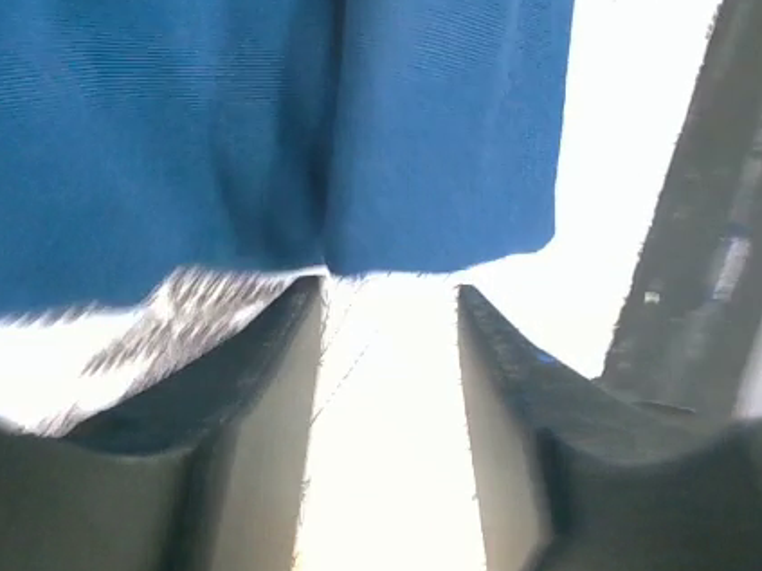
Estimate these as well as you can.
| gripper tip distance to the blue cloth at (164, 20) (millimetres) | 71 |
